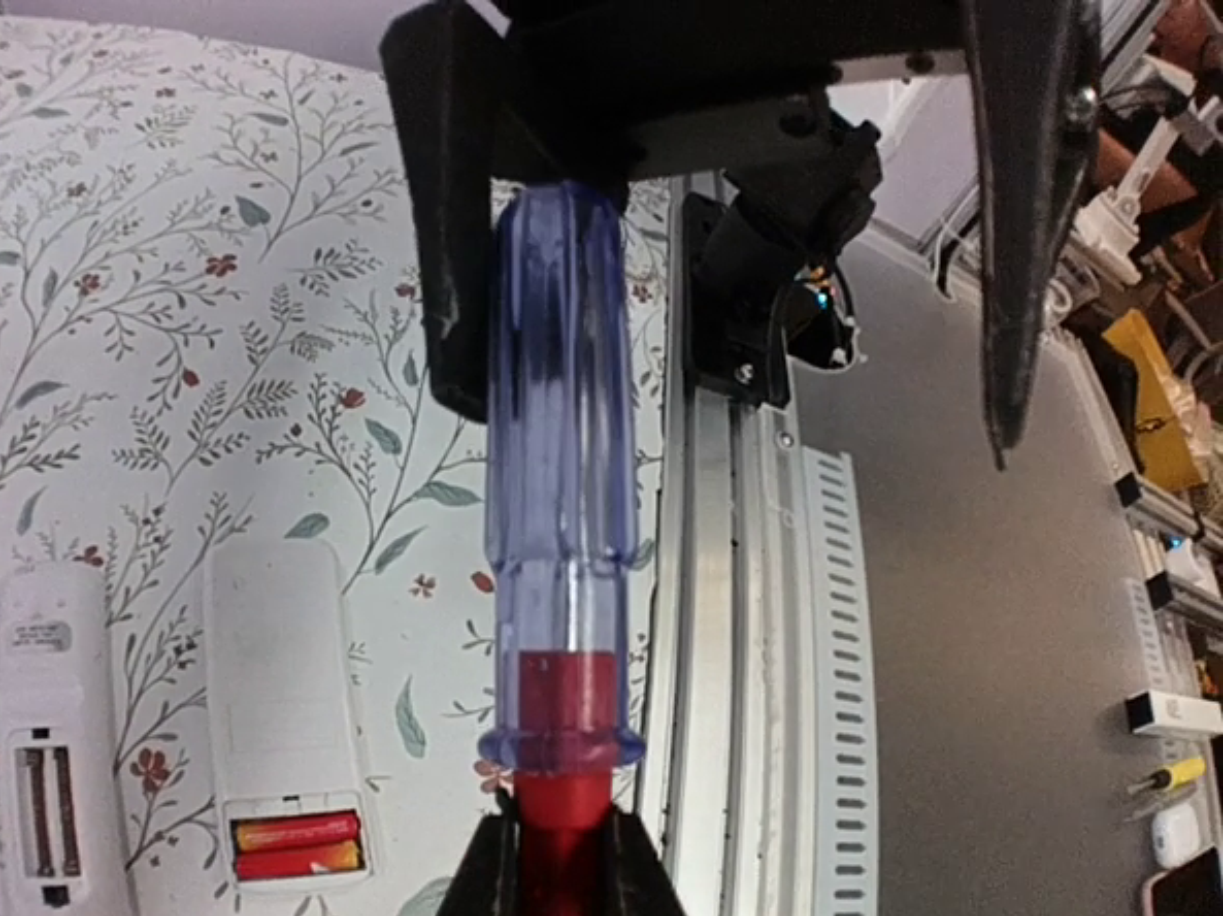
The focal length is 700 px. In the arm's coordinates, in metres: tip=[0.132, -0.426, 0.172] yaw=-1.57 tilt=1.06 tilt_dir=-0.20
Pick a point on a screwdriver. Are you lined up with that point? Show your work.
Screwdriver: at (559, 479)
Going straight down, the gripper lands at: (559, 841)
Offset right in the image ≈ -0.008 m
Offset up in the image ≈ 0.046 m
Image right, in the arm's axes = (cos(yaw), sin(yaw)) = (cos(-1.57), sin(-1.57)) = (0.001, -1.000)
Image up, in the arm's axes = (-sin(yaw), cos(yaw)) = (1.000, 0.001)
Move = offset right × image right + offset up × image up = -0.008 × (0.001, -1.000) + 0.046 × (1.000, 0.001) = (0.046, 0.008) m
Goal = tip + move = (0.132, -0.426) + (0.046, 0.008) = (0.178, -0.418) m
Distance to move = √(0.046² + 0.008²) = 0.047 m
Lined up (within 0.02 m)? 0.047 ≥ 0.02, so no
